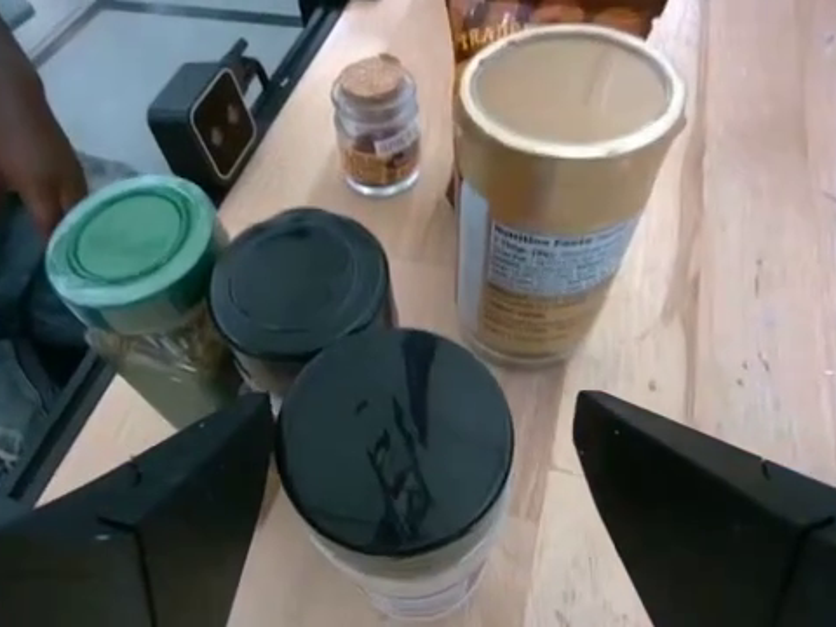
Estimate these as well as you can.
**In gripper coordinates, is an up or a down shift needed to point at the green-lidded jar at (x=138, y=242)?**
up

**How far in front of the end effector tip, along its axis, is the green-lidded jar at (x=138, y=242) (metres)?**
0.048 m

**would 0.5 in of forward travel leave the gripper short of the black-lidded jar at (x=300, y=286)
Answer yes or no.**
yes

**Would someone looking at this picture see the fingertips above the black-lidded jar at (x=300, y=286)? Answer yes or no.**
no

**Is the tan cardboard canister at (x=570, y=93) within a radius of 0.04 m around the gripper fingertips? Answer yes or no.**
no

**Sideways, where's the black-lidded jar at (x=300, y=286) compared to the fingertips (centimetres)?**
2.5 cm to the left

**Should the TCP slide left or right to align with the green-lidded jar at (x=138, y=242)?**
left

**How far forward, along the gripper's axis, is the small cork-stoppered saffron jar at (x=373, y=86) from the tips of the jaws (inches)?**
7.0 in

